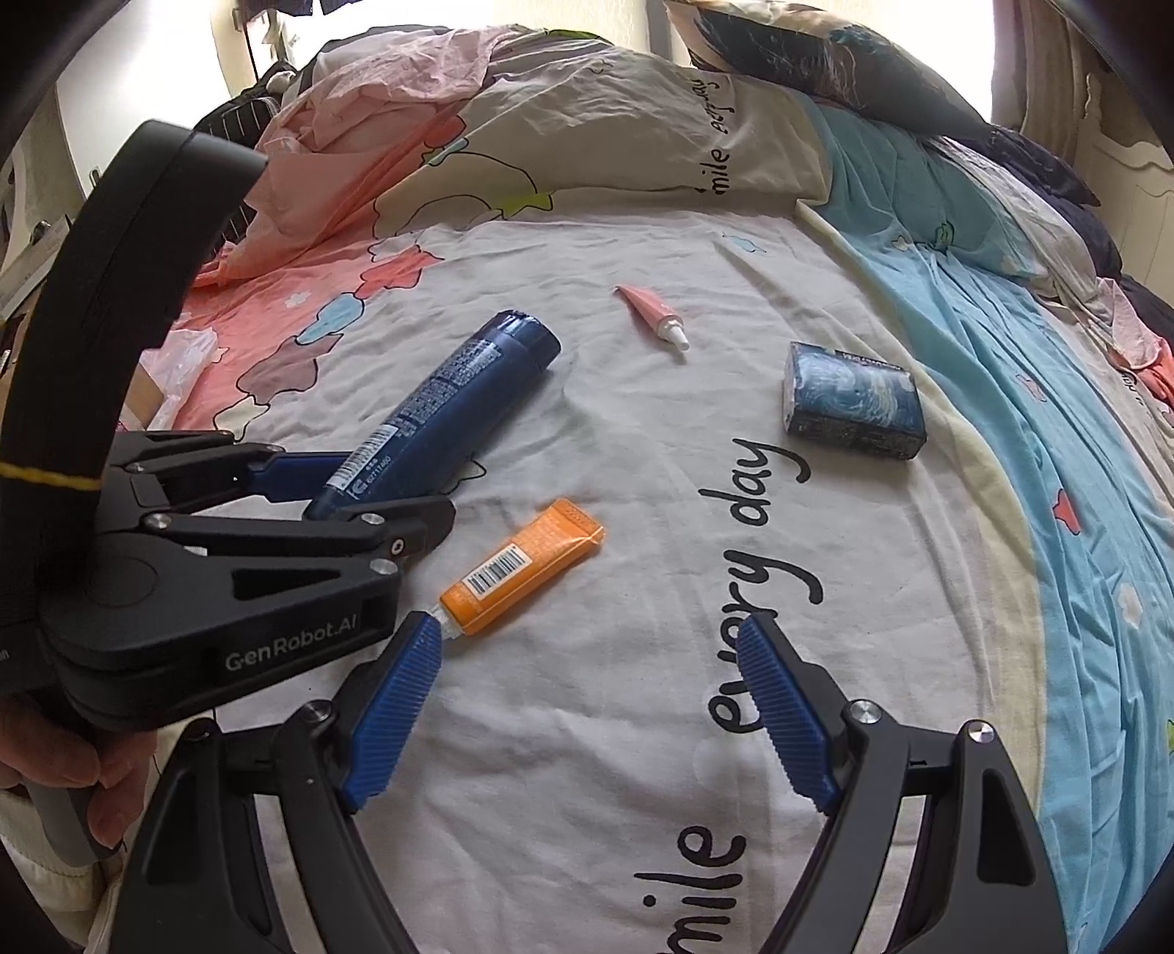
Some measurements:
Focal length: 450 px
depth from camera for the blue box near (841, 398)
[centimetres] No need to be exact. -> 16 centimetres
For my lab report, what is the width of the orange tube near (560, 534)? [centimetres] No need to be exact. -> 2 centimetres
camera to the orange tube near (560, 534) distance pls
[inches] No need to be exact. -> 6 inches
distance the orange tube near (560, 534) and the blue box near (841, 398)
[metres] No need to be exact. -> 0.13 metres
